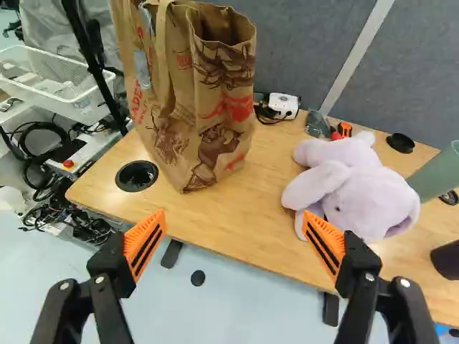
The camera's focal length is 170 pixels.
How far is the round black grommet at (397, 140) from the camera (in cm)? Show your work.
Actual span ~ 8.5 cm
Edges: (389, 136), (412, 149)
Span in the image = sqrt((412 - 389)**2 + (149 - 136)**2) = 26 px
Distance from the camera = focal length * actual span / span in the image = 170 * 8.5 / 26 = 55.6 cm
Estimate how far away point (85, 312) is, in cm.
10.5
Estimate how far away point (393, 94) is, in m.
0.582
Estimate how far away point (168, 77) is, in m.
0.273
